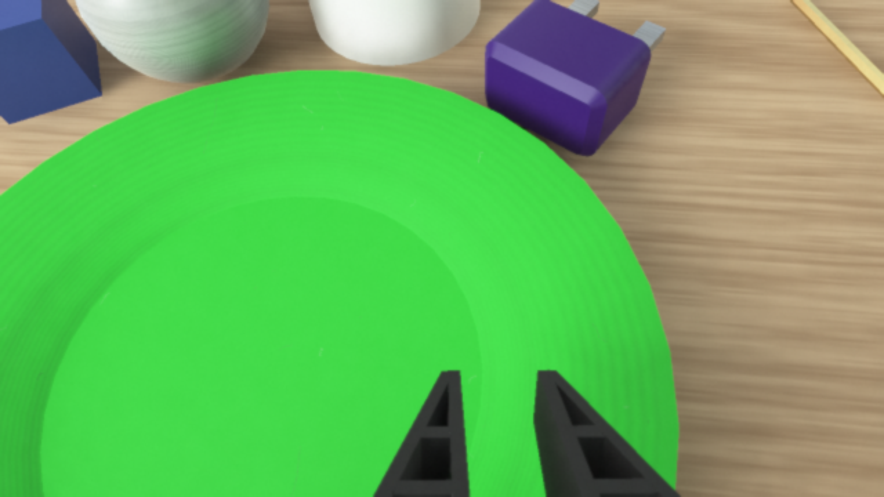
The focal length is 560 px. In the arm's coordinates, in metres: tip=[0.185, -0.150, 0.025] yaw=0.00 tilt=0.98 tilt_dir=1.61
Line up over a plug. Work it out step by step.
Plug: at (567, 72)
Where the gripper would land if lowered vertically: (495, 427)
Gap right in the image ≈ 0.023 m
Gap up in the image ≈ 0.082 m
Image right, in the arm's axes = (cos(yaw), sin(yaw)) = (cos(0.00), sin(0.00)) = (1.000, 0.000)
Image up, in the arm's axes = (-sin(yaw), cos(yaw)) = (0.000, 1.000)
Move = gap right * image right + gap up * image up = 0.023 * (1.000, 0.000) + 0.082 * (0.000, 1.000) = (0.023, 0.082) m
Goal = tip + move = (0.185, -0.150) + (0.023, 0.082) = (0.208, -0.068) m
Distance to move = sqrt(0.023^2 + 0.082^2) = 0.085 m
Lined up before moving (within 0.02 m)? 0.085 >= 0.02, so no
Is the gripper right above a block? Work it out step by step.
Block: at (44, 58)
Where the gripper would land if lowered vertically: (495, 427)
Gap right in the image ≈ -0.128 m
Gap up in the image ≈ 0.108 m
Image right, in the arm's axes = (cos(yaw), sin(yaw)) = (cos(0.00), sin(0.00)) = (1.000, 0.000)
Image up, in the arm's axes = (-sin(yaw), cos(yaw)) = (0.000, 1.000)
Move = gap right * image right + gap up * image up = -0.128 * (1.000, 0.000) + 0.108 * (0.000, 1.000) = (-0.128, 0.108) m
Goal = tip + move = (0.185, -0.150) + (-0.128, 0.108) = (0.057, -0.042) m
Distance to move = sqrt((-0.128)^2 + 0.108^2) = 0.167 m
Lined up (within 0.02 m)? 0.167 >= 0.02, so no
